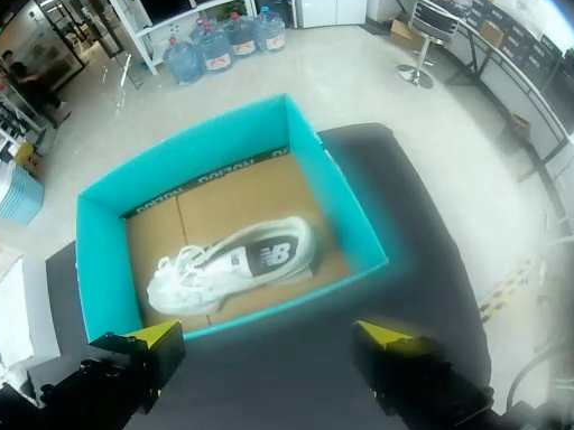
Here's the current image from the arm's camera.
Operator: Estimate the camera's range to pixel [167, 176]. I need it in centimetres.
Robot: 38.9
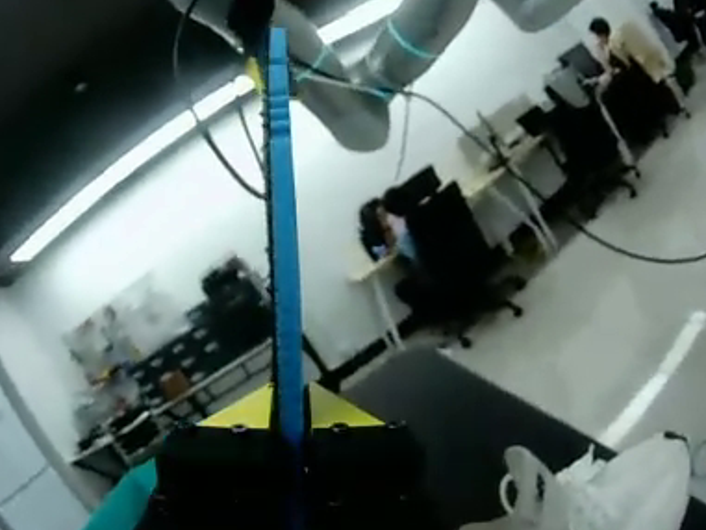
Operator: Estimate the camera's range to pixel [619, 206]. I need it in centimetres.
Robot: 248.2
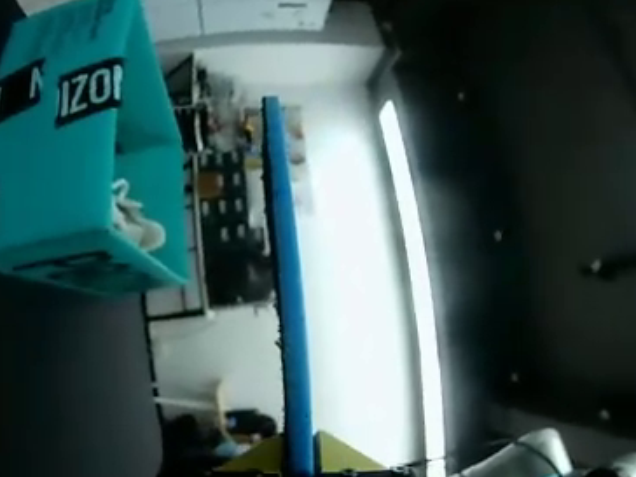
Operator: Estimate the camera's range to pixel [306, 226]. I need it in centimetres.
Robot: 335.1
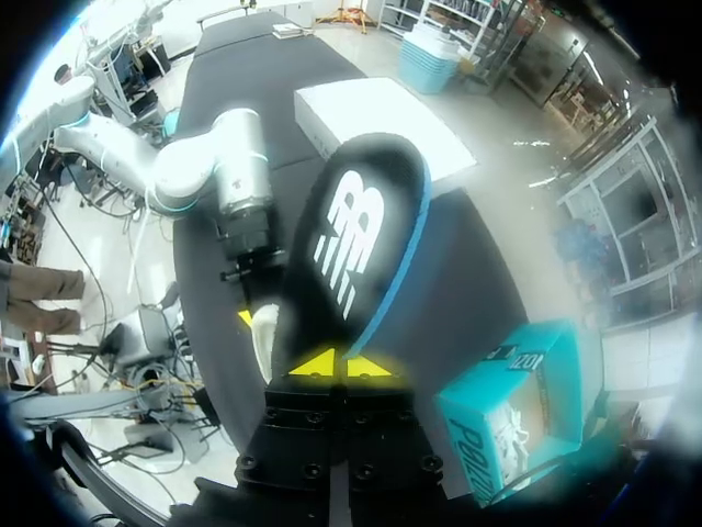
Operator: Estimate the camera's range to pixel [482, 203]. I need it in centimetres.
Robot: 147.3
